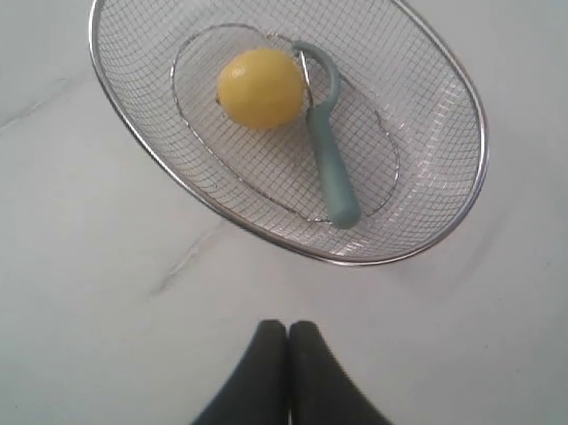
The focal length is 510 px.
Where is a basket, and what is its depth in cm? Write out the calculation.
Position in the image: (469, 103)
Endpoints: (131, 133), (485, 133)
Span in pixels = 485 − 131 = 354 px
Physical span ≈ 24.5 cm
Depth = focal length × physical span / span in pixels = 510 × 24.5 / 354 = 35.3 cm
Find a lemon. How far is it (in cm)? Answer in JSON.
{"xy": [259, 90], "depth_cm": 37.3}
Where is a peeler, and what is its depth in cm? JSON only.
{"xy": [332, 166], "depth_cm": 38.9}
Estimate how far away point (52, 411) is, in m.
0.351
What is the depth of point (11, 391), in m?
0.353
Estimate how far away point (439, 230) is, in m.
0.344
